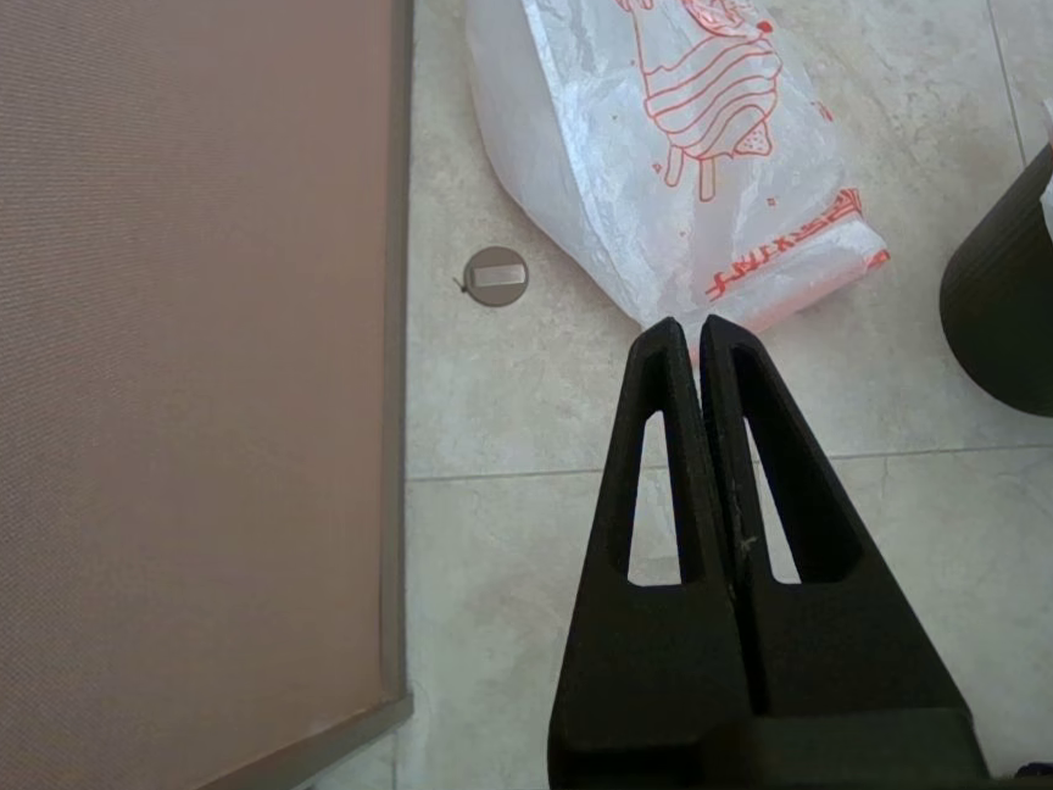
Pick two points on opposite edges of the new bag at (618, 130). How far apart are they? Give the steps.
Physical size ≈ 29.8 cm
Opposite edges: (504, 187), (795, 42)
Size in pixels = √((795 − 504)² + (187 − 42)²) = 325 px
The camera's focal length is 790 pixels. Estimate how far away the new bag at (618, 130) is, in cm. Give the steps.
Depth = focal length × physical size ÷ size in pixels = 790 × 29.8 ÷ 325 = 72.4 cm
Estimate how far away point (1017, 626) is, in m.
0.664
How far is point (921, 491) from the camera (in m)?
0.691
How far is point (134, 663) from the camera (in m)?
0.320
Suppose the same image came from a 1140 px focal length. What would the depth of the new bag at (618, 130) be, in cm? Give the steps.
Depth = focal length × physical size ÷ size in pixels = 1140 × 29.8 ÷ 325 = 104.5 cm
